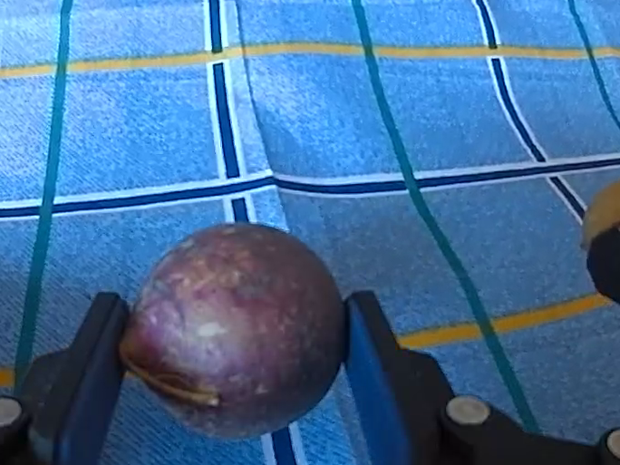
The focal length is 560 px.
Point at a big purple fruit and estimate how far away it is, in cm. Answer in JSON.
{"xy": [237, 324], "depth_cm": 10.0}
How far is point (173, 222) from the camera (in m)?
0.211
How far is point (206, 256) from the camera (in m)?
0.111
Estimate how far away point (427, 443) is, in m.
0.072
